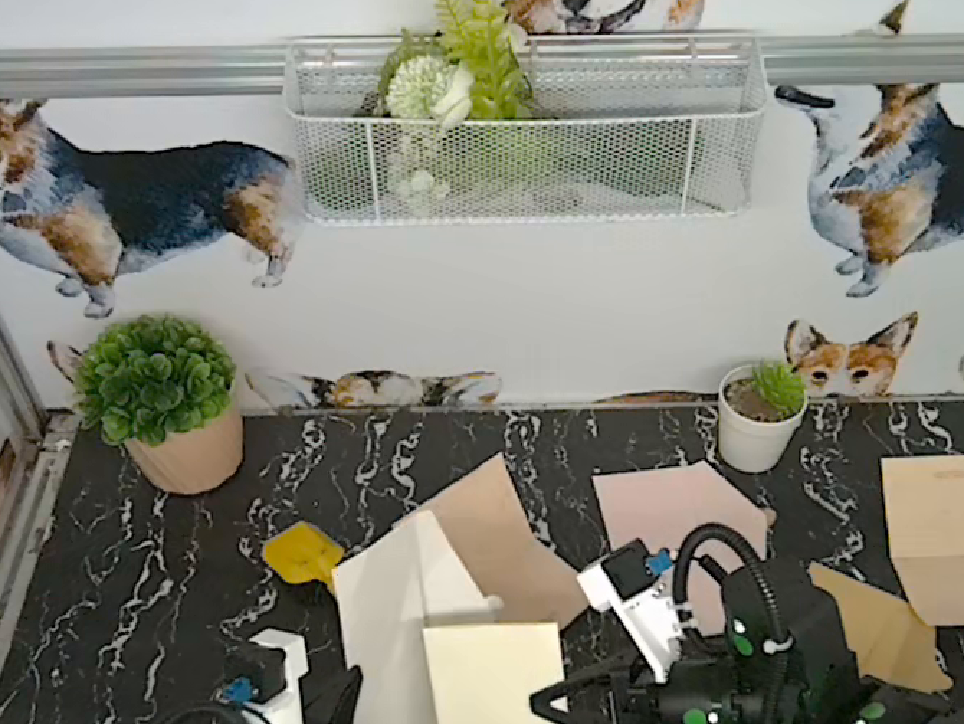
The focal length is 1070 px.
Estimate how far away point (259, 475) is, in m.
1.185
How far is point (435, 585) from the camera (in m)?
0.897
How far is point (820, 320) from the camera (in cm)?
120.5
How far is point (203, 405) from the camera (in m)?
1.058
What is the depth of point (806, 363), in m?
1.251
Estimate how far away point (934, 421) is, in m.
1.238
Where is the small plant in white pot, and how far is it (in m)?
(761, 403), 1.131 m
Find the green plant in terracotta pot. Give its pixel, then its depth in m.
(158, 389), 1.036 m
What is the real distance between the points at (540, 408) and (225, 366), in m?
0.372
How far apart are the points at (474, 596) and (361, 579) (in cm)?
13.4
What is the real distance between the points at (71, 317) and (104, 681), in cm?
40.5
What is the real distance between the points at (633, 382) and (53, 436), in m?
0.681
